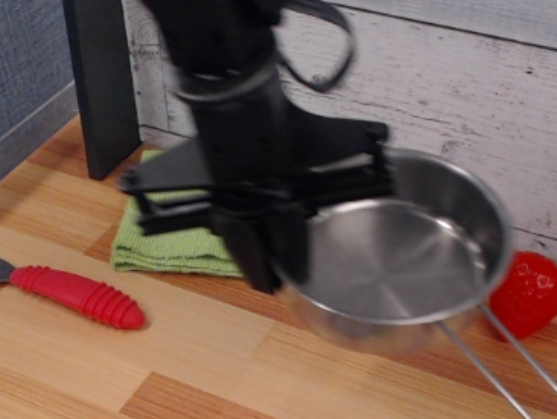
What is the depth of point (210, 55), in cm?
29.9
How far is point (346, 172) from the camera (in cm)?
35.6
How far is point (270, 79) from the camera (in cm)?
31.9
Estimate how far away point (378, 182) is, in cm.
35.3
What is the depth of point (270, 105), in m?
0.317
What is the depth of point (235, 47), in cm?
29.3
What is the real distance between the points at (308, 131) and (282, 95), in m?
0.019
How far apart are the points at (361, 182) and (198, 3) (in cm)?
9.9
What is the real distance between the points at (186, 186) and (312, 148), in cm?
4.9
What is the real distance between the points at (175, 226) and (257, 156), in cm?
5.3
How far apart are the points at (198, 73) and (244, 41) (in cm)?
2.1
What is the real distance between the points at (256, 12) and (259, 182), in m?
0.065
